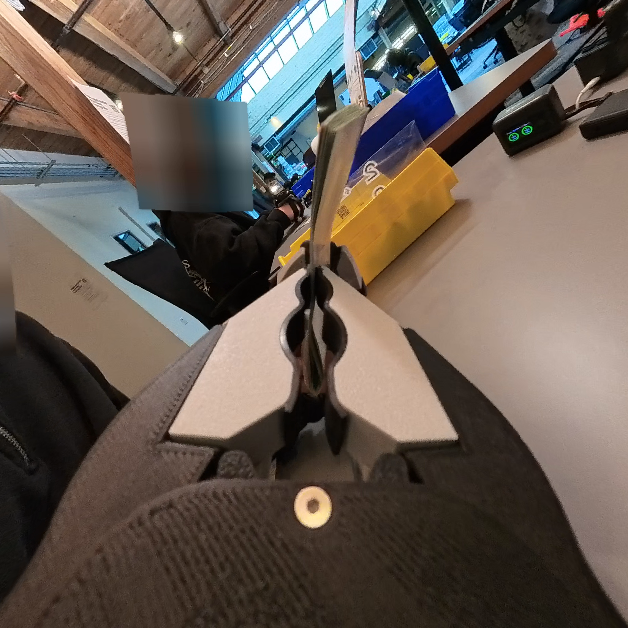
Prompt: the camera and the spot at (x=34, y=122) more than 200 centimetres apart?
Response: yes

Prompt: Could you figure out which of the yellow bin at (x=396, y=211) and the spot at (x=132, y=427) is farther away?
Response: the yellow bin at (x=396, y=211)

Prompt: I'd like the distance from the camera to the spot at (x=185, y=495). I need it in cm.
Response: about 5.3 centimetres

